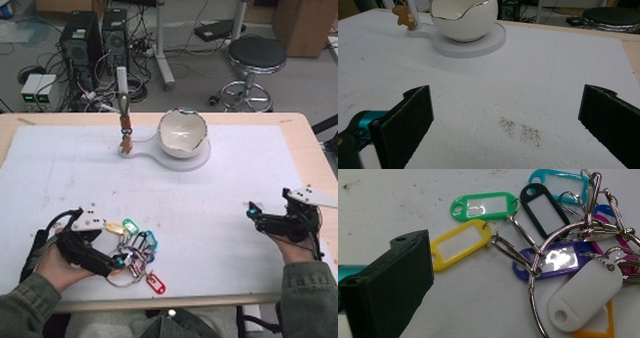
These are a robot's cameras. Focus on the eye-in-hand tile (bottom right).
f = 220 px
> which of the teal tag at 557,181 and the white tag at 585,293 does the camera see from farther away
the teal tag
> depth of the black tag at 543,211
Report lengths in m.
approx. 0.156 meters
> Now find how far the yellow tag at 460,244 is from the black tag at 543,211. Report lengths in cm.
approx. 6.1 centimeters
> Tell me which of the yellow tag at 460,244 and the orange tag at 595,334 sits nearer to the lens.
the orange tag
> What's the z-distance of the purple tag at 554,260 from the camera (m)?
approx. 0.139 meters
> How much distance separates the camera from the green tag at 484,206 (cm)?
approx. 16.1 centimeters
